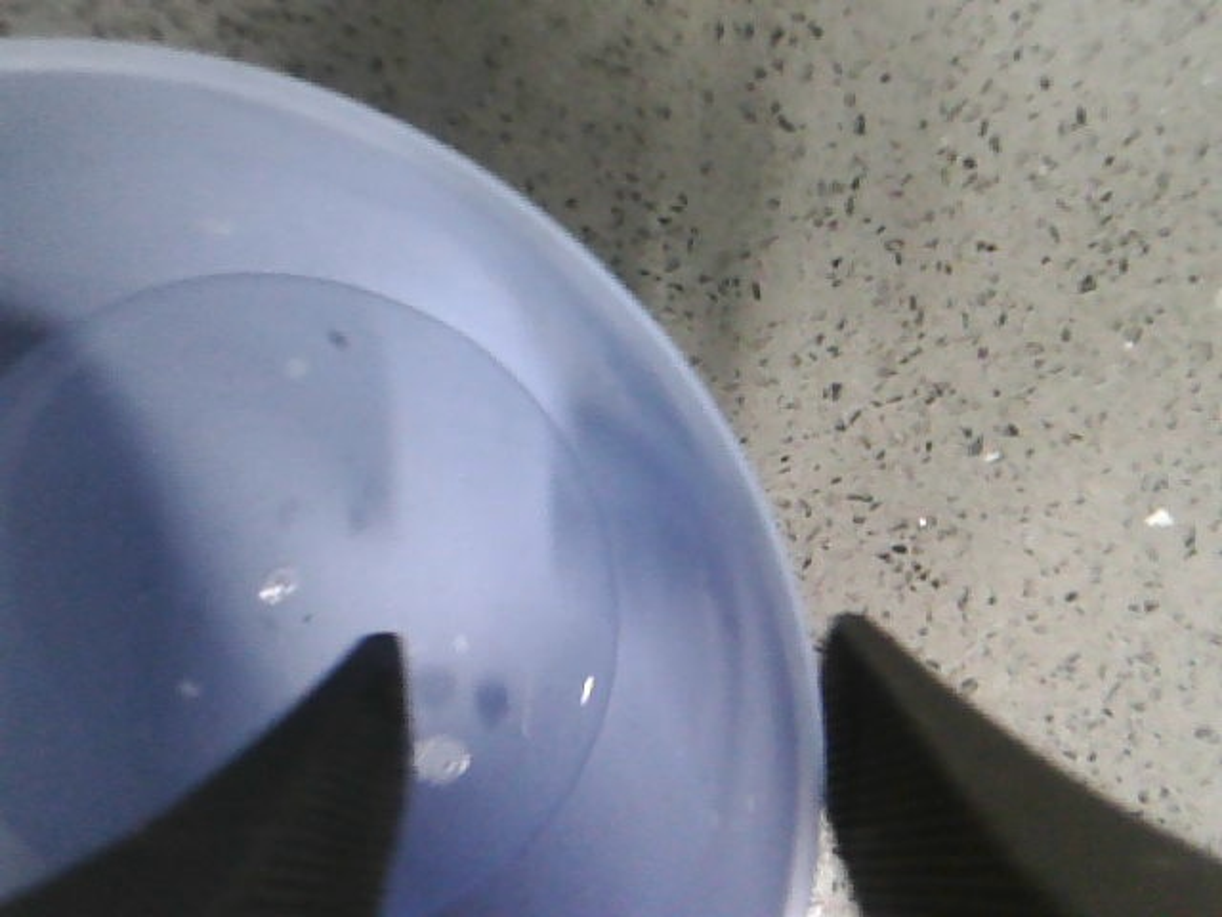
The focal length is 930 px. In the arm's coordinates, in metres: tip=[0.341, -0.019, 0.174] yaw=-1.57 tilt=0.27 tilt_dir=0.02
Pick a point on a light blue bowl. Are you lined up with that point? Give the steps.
Light blue bowl: at (329, 400)
Where the gripper would land: (622, 614)
Gap right in the picture ≈ -0.048 m
Gap up in the picture ≈ 0.036 m
Picture right, in the arm's axes = (cos(yaw), sin(yaw)) = (cos(-1.57), sin(-1.57)) = (0.001, -1.000)
Picture up, in the arm's axes = (-sin(yaw), cos(yaw)) = (1.000, 0.001)
Move = gap right * picture right + gap up * picture up = -0.048 * (0.001, -1.000) + 0.036 * (1.000, 0.001) = (0.036, 0.048) m
New position = tip + move = (0.341, -0.019) + (0.036, 0.048) = (0.377, 0.029) m
Length of the move = sqrt(0.036^2 + 0.048^2) = 0.060 m
Lined up (within 0.02 m)? 0.060 >= 0.02, so no
